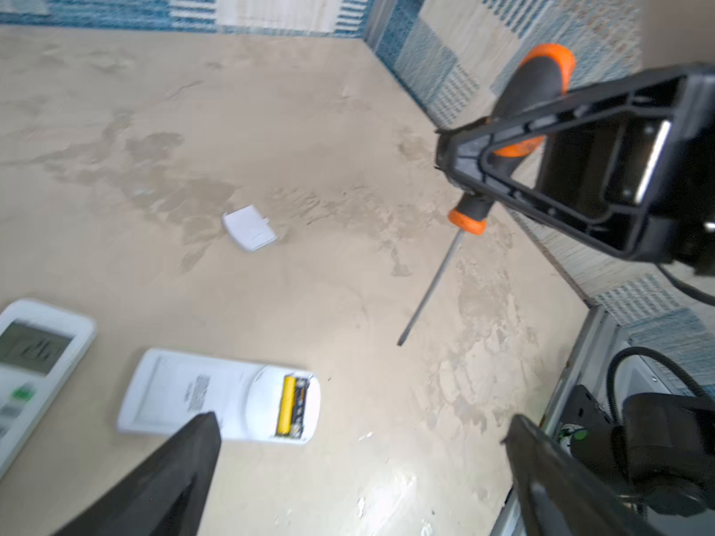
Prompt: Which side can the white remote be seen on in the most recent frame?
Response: left

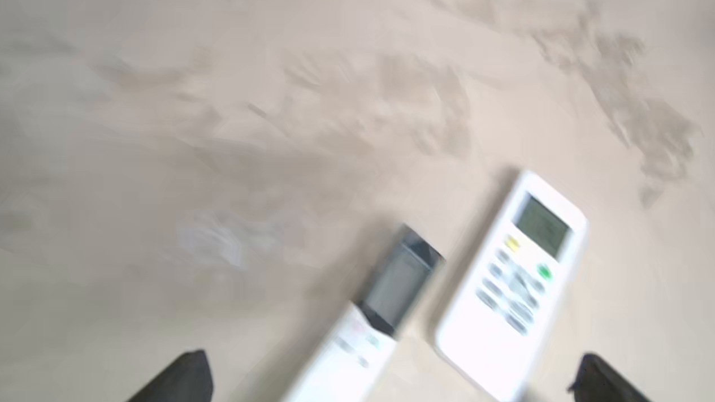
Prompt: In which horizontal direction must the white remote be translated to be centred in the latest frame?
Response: left

